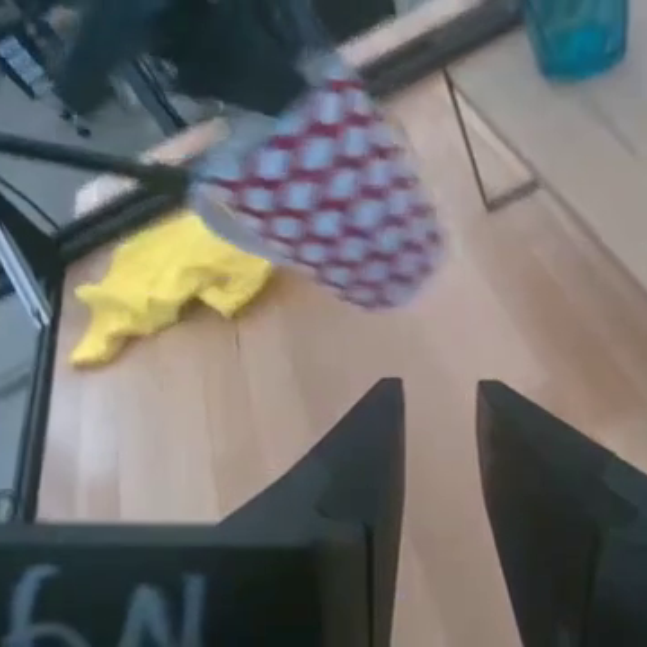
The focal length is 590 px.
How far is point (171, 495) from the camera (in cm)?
49.7
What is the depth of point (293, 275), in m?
0.616
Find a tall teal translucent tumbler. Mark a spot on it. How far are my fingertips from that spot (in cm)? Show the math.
Where the fingertips would meet: pixel (435, 421), depth ~ 10.9 cm
Tall teal translucent tumbler: pixel (577, 27), depth ~ 38.7 cm
Ahead = object depth - fingertip depth = 38.7 - 10.9 = 27.8 cm
Right of the fingertips ~ 12.2 cm
Down from the fingertips ~ -21.4 cm
Total distance = sqrt(ahead**2 + right**2 + down**2) = sqrt(27.8**2 + 12.2**2 + (-21.4)**2) = 37.1 cm
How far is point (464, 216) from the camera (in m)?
0.584
